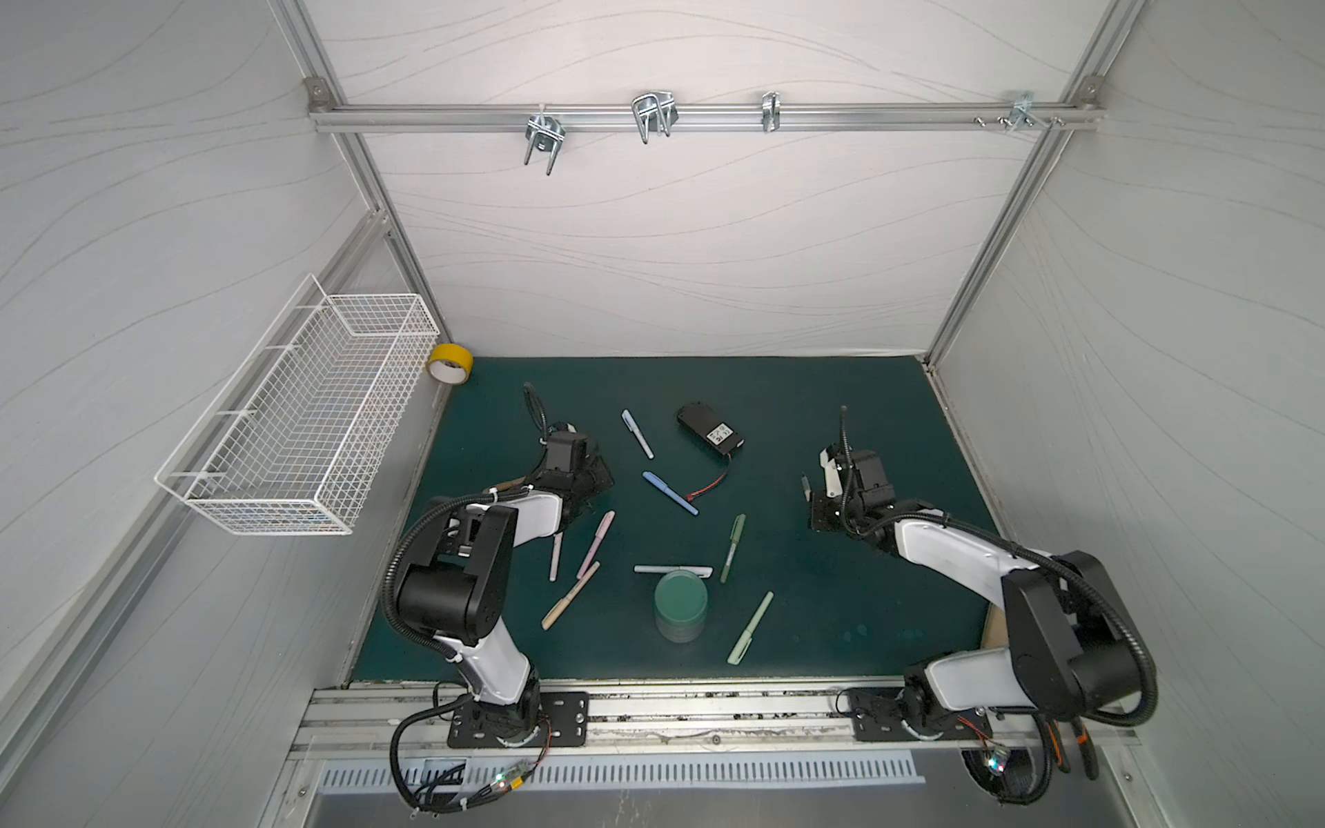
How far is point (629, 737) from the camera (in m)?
0.742
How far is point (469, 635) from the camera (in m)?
0.474
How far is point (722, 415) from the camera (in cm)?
112.4
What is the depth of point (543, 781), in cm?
70.5
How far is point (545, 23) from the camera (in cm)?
74.7
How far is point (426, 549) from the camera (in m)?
0.496
